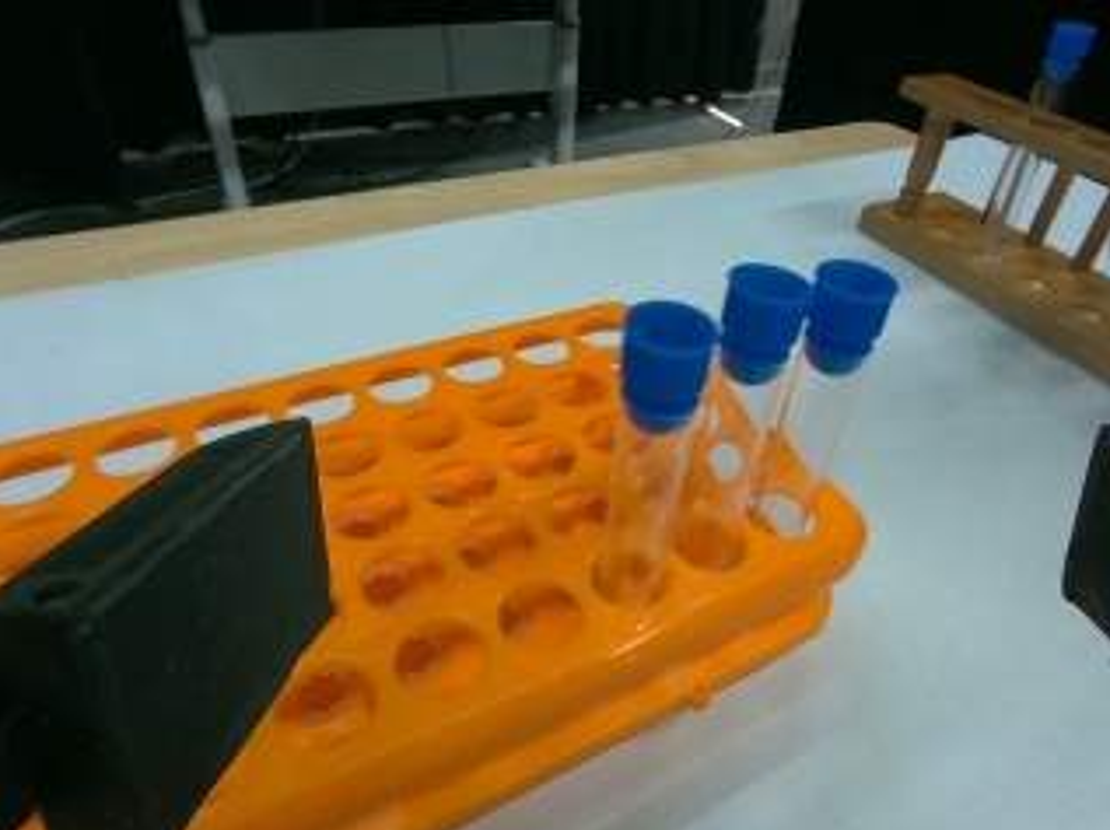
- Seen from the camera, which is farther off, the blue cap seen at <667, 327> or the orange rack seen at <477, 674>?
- The orange rack
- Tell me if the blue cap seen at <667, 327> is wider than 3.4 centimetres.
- No
